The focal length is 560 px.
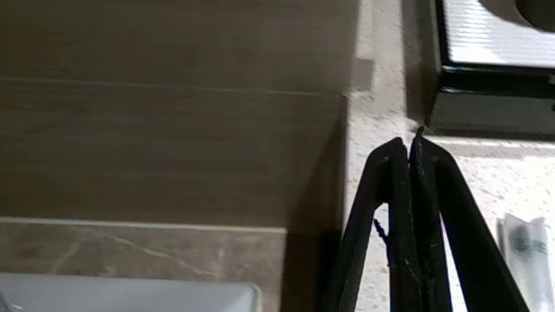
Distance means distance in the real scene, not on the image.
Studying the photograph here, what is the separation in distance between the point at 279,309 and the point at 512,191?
1.017 ft

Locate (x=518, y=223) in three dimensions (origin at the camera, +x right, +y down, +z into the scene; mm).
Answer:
(170, 48, 368)

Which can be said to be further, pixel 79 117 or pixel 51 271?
pixel 51 271

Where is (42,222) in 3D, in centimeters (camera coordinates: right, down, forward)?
(-27.5, 8.1, 70.3)

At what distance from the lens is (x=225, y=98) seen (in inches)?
18.90

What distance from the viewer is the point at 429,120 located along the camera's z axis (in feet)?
1.393

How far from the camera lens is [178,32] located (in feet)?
1.397

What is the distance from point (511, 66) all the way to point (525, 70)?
10 millimetres

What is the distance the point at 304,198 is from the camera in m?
0.604

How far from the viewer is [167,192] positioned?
618 mm

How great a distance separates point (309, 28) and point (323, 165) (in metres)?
0.176

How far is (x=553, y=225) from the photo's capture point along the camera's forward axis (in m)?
0.382

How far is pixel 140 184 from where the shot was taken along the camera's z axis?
23.98 inches

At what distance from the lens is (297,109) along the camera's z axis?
0.483 metres

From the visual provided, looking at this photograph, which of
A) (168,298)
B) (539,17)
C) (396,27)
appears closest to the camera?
(539,17)

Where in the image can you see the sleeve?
(528, 273)

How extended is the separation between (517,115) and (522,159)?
40 millimetres
